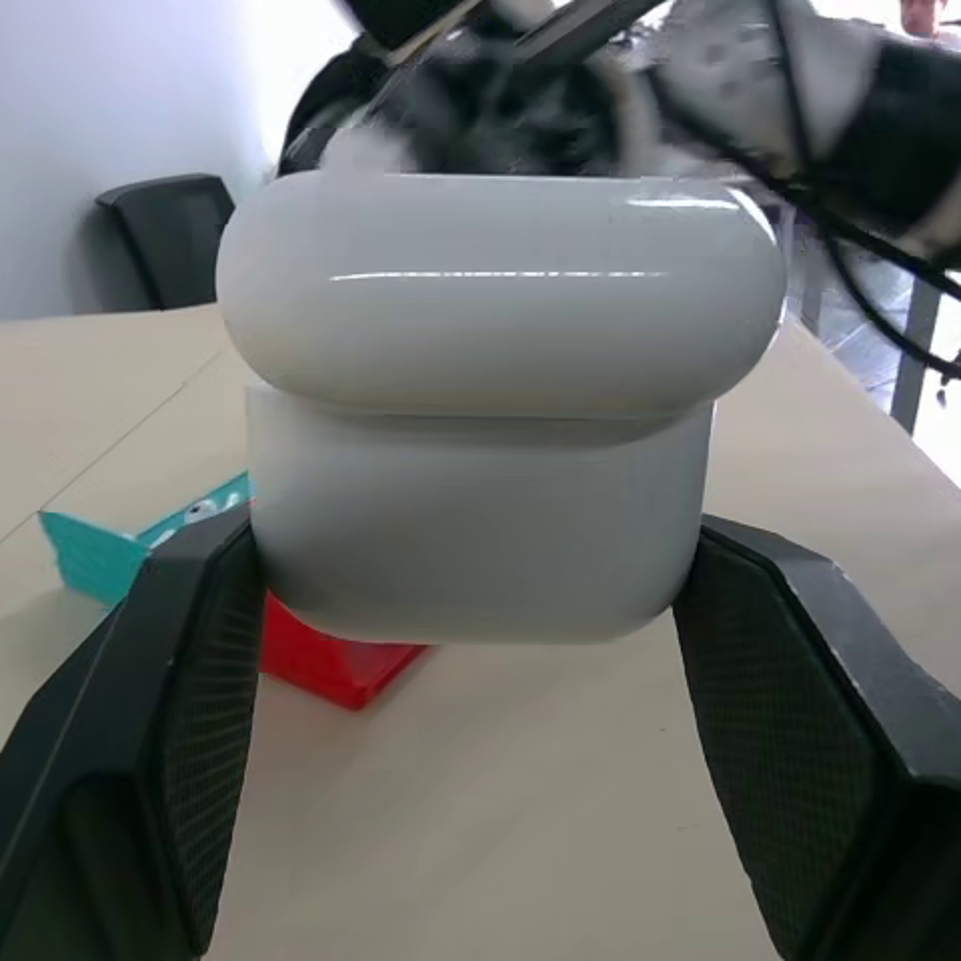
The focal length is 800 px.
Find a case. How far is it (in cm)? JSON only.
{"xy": [495, 399], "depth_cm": 7.4}
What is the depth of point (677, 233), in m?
0.072
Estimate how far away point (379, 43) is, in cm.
21.0
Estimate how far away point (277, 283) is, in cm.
7.2
